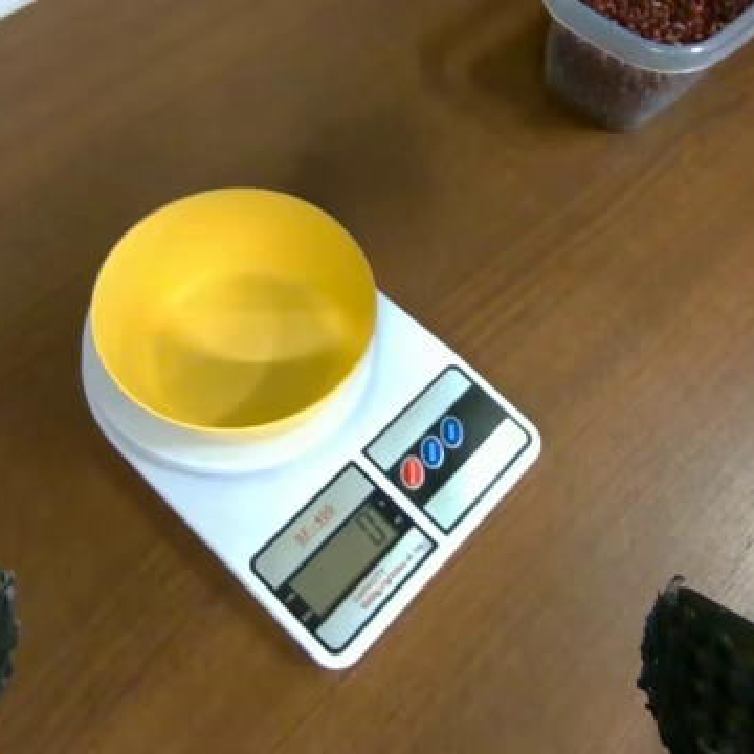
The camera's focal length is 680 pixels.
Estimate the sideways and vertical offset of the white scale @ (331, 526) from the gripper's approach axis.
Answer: left by 0.003 metres / down by 0.124 metres
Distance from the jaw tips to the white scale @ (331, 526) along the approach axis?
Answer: 0.177 metres
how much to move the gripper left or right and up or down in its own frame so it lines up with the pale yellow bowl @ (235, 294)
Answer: left by 0.052 metres / down by 0.039 metres
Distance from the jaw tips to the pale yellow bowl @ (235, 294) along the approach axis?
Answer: 0.249 metres
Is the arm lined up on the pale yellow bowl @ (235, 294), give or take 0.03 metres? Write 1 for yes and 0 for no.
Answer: 0
